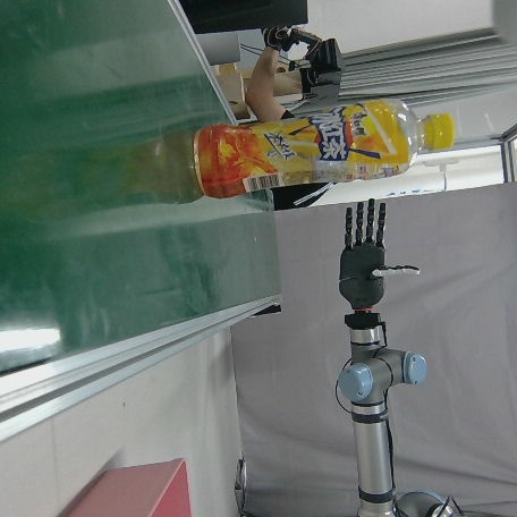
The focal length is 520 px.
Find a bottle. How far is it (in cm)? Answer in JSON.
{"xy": [365, 140], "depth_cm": 41.7}
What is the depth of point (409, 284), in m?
1.644
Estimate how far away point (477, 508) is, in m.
1.575
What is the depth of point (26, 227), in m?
0.167
